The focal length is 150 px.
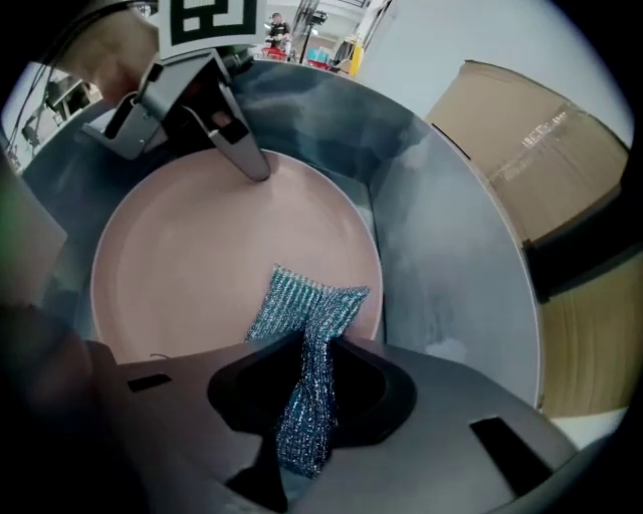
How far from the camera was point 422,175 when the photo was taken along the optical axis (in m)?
0.12

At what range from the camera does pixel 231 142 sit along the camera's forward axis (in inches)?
3.75

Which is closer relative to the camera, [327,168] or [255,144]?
[255,144]

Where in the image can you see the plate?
(201,252)

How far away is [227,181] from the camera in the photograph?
0.451ft

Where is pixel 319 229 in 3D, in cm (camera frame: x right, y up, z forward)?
(-0.1, 2.7, 15.4)

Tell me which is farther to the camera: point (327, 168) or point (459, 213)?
point (327, 168)

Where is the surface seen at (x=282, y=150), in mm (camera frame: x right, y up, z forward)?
(-56, 155, 194)

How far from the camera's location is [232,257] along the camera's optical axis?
128 mm

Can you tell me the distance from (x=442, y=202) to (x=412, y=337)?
11.3cm

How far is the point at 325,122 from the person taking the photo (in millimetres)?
156

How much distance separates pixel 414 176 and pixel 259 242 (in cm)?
17.0

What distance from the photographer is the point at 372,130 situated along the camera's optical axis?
15.7cm

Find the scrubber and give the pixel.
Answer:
[306,306]

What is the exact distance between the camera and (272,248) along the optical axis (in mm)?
141

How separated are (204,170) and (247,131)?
7.1 centimetres

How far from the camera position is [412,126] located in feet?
0.43

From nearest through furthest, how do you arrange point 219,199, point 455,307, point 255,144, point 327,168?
point 455,307
point 255,144
point 219,199
point 327,168

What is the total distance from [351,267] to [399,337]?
8.0cm
